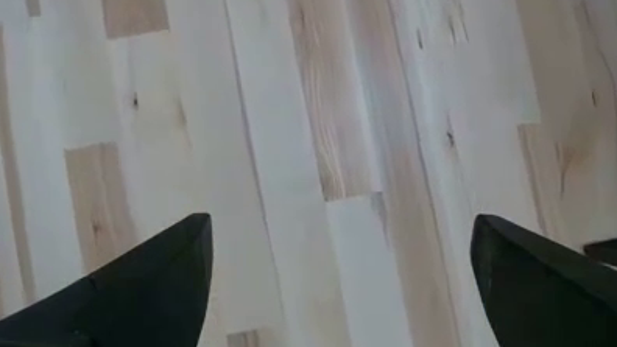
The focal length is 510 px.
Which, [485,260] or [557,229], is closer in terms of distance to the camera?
[485,260]

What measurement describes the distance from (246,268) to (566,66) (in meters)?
0.288

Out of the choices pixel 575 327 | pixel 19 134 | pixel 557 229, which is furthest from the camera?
pixel 557 229

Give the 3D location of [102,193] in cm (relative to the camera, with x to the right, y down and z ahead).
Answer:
(-14.9, 1.4, 35.7)

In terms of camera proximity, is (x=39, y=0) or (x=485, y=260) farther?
(x=39, y=0)

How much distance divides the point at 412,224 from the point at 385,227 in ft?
0.066

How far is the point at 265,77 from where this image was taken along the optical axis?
369mm

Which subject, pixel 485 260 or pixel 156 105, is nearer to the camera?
pixel 485 260

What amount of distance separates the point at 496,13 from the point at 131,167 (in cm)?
29.9

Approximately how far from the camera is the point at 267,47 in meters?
0.370

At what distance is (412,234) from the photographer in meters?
0.375

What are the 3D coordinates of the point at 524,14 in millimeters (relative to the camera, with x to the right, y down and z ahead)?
(167, -123, 386)

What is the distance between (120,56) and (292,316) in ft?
0.744

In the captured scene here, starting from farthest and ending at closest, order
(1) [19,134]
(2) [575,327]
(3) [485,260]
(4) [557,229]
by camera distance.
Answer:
(4) [557,229], (1) [19,134], (3) [485,260], (2) [575,327]

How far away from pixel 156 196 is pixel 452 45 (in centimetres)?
24.8

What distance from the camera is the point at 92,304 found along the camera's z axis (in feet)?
0.213

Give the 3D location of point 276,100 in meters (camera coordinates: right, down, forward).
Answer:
(-0.024, -0.054, 0.369)

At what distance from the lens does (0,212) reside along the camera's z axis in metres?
0.351

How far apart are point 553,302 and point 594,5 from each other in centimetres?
39.4

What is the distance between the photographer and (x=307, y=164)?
37.0 centimetres

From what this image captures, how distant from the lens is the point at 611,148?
390 mm

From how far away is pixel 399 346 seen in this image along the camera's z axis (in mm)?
373

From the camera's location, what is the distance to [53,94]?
0.356m
